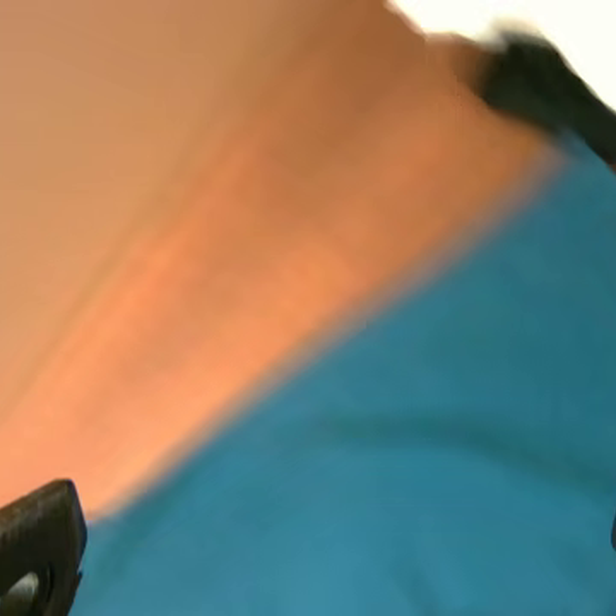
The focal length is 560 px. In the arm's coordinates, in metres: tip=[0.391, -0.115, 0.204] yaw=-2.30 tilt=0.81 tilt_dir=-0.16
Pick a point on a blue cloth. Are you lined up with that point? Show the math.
Blue cloth: pixel (406, 490)
Going straight down, the gripper lands at: (573, 462)
Offset right in the image ≈ -0.093 m
Offset up in the image ≈ -0.017 m
Image right, in the arm's axes = (cos(yaw), sin(yaw)) = (cos(-2.30), sin(-2.30)) = (-0.666, -0.746)
Image up, in the arm's axes = (-sin(yaw), cos(yaw)) = (0.746, -0.666)
Move = offset right × image right + offset up × image up = -0.093 × (-0.666, -0.746) + (-0.017) × (0.746, -0.666) = (0.049, 0.081) m
New position = tip + move = (0.391, -0.115) + (0.049, 0.081) = (0.440, -0.034) m
Length of the move = √(0.049² + 0.081²) = 0.095 m
Lined up (within 0.02 m)? 0.095 ≥ 0.02, so no
